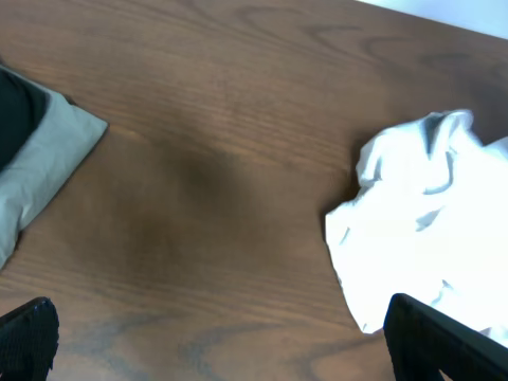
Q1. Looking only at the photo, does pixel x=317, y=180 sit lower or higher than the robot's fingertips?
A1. Higher.

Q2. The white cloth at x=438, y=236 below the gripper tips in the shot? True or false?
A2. False.

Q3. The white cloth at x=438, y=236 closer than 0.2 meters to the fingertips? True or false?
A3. False.

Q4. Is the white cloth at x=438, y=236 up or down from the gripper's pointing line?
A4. Down.

